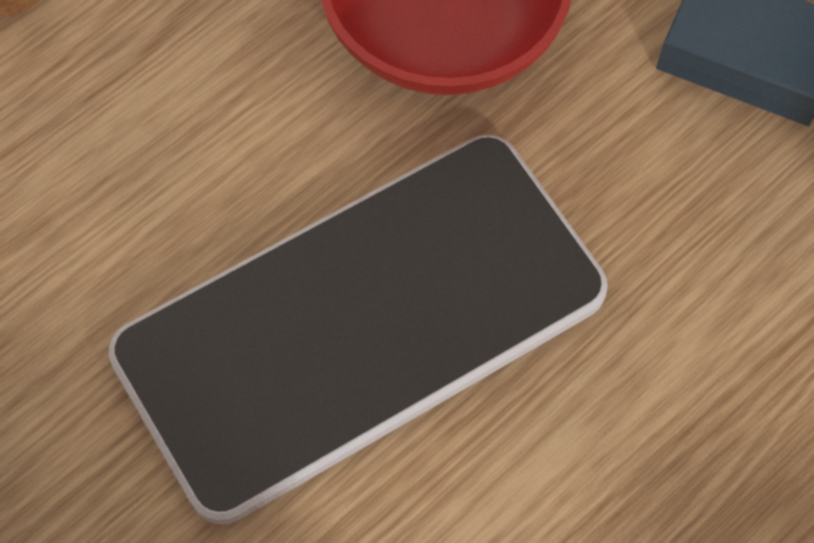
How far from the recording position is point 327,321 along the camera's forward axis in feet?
1.643

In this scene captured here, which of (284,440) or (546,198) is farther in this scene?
(546,198)

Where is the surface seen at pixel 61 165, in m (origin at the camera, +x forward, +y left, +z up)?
(0.531, 0.114, 0.035)

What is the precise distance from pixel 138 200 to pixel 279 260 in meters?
0.054

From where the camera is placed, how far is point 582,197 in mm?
529

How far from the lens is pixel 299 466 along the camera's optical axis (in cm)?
48.2

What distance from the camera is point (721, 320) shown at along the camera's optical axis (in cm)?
51.2

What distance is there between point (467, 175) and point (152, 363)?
118mm

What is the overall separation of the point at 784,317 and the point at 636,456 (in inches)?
2.69

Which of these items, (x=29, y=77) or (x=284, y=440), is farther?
(x=29, y=77)

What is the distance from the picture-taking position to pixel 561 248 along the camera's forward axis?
1.681ft

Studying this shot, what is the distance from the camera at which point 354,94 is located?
54.4cm

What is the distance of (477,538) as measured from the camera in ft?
1.581

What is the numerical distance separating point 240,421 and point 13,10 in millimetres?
172

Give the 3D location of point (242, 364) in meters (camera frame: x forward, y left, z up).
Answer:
(0.495, 0.051, -0.029)

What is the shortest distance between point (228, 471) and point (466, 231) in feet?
0.355

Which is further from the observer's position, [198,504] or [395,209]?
[395,209]

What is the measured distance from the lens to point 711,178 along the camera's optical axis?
1.748ft

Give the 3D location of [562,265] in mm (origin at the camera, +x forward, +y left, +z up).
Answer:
(510, -49, 2)

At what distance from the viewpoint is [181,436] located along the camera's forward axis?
48.5 centimetres

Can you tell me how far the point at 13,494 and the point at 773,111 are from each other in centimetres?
27.7
